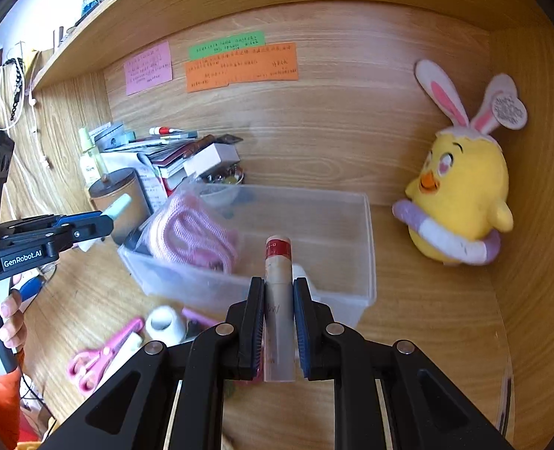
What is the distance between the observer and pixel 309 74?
29.3cm

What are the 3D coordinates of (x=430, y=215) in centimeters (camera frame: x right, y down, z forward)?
(17.5, -1.1, 21.9)

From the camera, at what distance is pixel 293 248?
0.312m

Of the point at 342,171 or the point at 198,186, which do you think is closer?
the point at 198,186

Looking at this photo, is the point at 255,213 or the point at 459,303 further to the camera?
the point at 255,213

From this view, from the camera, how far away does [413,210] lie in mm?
233

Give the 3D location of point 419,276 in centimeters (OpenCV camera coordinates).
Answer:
(18.1, 6.5, 24.6)

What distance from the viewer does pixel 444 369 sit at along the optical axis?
14.5 cm

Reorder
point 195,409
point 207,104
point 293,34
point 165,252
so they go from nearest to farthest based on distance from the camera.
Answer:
point 195,409, point 165,252, point 293,34, point 207,104

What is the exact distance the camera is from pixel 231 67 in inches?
12.35

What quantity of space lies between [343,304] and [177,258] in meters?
0.153

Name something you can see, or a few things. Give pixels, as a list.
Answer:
- red band (278, 248)

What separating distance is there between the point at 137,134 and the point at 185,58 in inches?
8.80

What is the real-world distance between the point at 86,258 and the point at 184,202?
0.305 m

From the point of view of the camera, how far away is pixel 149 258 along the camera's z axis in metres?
0.200

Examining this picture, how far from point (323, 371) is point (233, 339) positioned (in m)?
0.034

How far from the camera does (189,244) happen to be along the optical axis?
0.212 meters

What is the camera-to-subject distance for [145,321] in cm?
22.2
